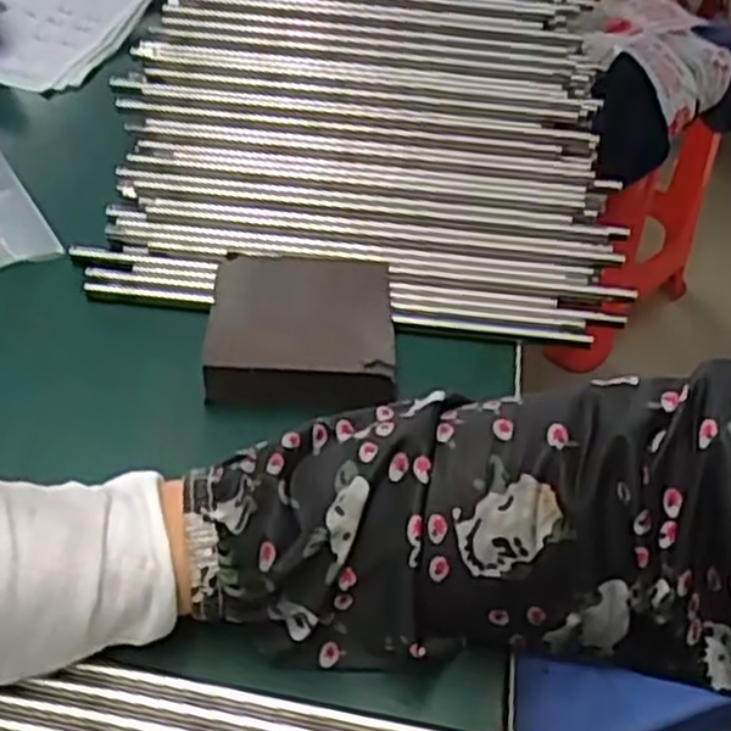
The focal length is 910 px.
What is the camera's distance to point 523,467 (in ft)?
0.938

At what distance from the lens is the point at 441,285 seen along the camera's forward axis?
45.9 cm

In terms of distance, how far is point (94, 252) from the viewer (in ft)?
1.487

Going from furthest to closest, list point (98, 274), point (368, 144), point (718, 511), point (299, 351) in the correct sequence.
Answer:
point (368, 144) → point (98, 274) → point (299, 351) → point (718, 511)

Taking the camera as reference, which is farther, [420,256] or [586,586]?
[420,256]

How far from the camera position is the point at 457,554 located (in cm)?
28.7

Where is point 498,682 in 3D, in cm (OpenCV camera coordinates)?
(4.5, 10.8, 30.6)

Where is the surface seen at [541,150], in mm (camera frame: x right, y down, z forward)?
(96, -118, 508)

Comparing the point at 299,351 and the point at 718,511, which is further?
the point at 299,351

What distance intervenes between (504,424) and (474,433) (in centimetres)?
1.1

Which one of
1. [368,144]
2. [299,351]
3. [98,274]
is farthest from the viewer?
[368,144]

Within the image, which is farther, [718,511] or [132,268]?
[132,268]

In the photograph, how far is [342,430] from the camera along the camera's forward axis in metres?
0.321

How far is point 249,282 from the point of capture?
401mm

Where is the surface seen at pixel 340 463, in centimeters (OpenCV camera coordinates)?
(-0.8, 3.3, 30.0)

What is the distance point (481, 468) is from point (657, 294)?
144.0 cm

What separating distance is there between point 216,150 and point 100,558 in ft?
0.922

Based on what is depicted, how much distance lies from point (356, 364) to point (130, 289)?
128 mm

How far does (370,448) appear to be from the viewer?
0.297 metres

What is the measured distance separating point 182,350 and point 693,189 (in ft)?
4.493

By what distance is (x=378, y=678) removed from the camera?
0.306 m

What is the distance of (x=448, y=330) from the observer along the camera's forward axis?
1.444 ft

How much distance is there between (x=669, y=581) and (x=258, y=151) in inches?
12.60
